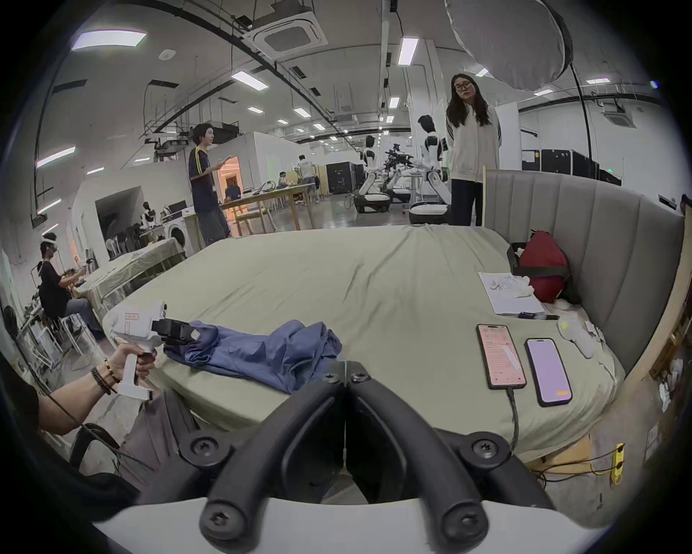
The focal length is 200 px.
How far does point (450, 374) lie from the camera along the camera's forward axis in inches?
11.69

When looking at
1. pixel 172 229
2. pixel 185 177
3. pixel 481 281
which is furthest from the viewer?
pixel 185 177

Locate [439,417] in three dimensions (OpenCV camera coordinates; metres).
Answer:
(0.137, 0.207, 0.235)

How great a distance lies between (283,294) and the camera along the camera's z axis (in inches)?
23.37

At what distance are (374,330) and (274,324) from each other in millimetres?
240

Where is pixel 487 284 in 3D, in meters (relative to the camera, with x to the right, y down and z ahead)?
(0.413, 0.020, 0.504)

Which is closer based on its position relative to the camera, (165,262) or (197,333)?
(197,333)

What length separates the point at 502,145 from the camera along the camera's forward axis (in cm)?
177.3

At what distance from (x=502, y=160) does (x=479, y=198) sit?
62.14 inches

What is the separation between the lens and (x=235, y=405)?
0.890 feet

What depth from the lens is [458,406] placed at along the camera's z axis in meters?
0.242

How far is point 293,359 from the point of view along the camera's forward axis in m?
0.307

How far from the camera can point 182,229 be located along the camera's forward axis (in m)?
2.250

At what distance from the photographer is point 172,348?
359 mm

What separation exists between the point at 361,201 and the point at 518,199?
3.362 m

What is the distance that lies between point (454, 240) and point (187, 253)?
10.655 ft

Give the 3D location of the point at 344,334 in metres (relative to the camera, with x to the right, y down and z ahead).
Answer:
(-0.004, 0.122, 0.423)

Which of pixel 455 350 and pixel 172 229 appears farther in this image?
pixel 172 229

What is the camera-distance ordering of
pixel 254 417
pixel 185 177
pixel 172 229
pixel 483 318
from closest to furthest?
1. pixel 254 417
2. pixel 483 318
3. pixel 172 229
4. pixel 185 177

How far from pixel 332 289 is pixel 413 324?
26.4cm

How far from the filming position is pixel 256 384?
31.1cm

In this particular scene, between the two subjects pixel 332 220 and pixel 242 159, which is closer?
pixel 332 220

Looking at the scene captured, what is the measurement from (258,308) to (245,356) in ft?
0.692
